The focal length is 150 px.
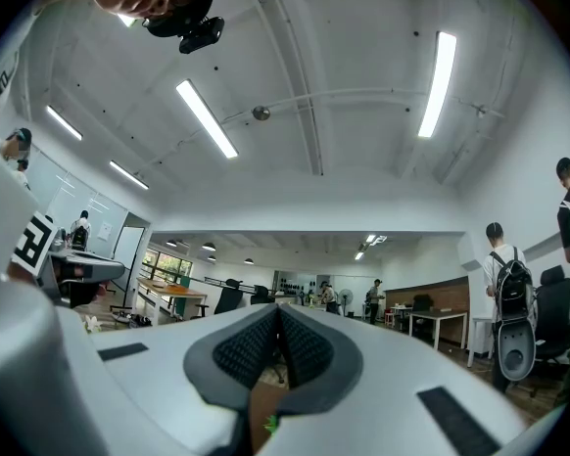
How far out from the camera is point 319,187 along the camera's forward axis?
2.823m

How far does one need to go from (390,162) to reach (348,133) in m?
1.069

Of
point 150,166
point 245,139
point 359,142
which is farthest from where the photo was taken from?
point 150,166

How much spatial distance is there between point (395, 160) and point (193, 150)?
4.359 meters

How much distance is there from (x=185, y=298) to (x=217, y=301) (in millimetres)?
957

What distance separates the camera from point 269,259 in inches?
230.98

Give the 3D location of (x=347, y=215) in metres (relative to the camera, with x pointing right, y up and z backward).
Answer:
(1.071, 0.214, -2.444)

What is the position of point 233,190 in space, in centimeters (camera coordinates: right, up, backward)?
(-128.2, 95.0, -352.6)

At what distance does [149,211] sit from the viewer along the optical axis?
13.180ft

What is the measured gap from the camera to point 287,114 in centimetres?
203.7

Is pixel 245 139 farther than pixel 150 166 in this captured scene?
No

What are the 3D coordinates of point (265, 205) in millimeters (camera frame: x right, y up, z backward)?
(-395, 459, -3026)

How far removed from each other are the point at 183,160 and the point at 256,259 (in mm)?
4396

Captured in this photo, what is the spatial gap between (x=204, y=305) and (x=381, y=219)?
3256 millimetres

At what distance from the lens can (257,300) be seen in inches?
73.49

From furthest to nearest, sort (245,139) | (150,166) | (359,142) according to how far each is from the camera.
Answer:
1. (150,166)
2. (245,139)
3. (359,142)

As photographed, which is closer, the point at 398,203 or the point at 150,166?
the point at 398,203

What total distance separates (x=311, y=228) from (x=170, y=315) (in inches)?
139.73

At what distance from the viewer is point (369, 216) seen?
2.314 m

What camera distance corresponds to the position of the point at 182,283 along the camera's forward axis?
2804 mm

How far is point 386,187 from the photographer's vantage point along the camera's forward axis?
2.412 m

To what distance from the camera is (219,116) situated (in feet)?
7.054

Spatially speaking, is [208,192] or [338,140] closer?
[338,140]
